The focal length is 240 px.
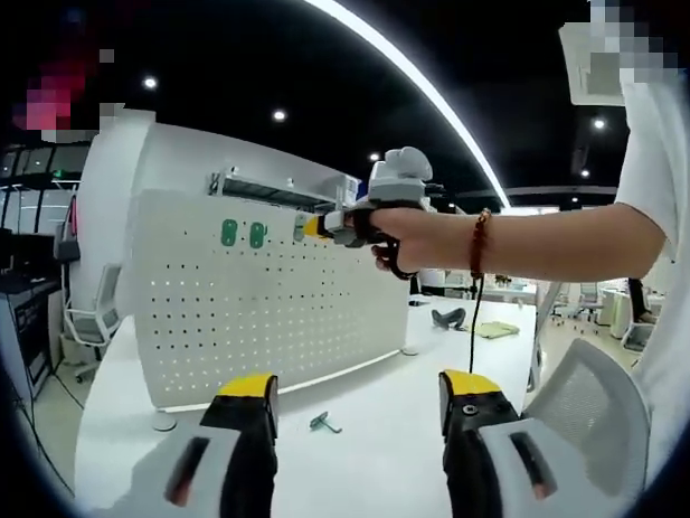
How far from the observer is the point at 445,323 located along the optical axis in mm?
964

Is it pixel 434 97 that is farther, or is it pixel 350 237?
pixel 434 97

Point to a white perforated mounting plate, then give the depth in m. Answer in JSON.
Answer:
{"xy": [270, 299], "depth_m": 0.415}

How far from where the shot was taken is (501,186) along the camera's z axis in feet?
12.024

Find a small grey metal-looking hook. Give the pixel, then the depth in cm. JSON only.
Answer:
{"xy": [321, 421], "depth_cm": 32.7}

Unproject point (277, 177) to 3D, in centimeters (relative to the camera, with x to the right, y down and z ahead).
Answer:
(-93.8, -113.5, 306.5)

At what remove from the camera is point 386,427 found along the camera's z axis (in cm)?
32.0

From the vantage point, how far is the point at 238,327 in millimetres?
371

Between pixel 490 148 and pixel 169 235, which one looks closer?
pixel 169 235

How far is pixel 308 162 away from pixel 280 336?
345.1 centimetres

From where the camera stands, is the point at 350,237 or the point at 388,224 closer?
the point at 388,224

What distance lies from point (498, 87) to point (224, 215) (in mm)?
3048

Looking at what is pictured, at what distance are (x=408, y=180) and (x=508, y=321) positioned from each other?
1.203 m

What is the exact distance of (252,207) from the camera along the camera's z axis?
15.17 inches

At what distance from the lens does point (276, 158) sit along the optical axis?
3041 mm

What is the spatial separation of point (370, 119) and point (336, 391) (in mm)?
3284

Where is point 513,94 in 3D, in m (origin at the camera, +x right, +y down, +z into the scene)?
(1.967, -1.980, 1.734)

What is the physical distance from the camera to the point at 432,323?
1075mm

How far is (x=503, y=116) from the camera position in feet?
7.227

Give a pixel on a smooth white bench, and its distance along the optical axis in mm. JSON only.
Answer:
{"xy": [370, 439], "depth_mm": 291}
